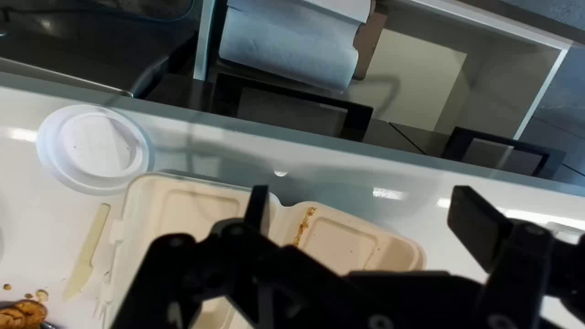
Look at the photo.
Work out which of the spot at pixel 385,264 and the spot at pixel 164,175 is closer to the camera. Return JSON.
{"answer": "spot at pixel 164,175"}

What's the camera's distance to the spot at pixel 380,212, in centimetres? Return JSON.
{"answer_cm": 40.9}

I need to know which of the spot at pixel 204,150 and the spot at pixel 454,258 is farther from the camera. Return JSON.
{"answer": "spot at pixel 454,258"}

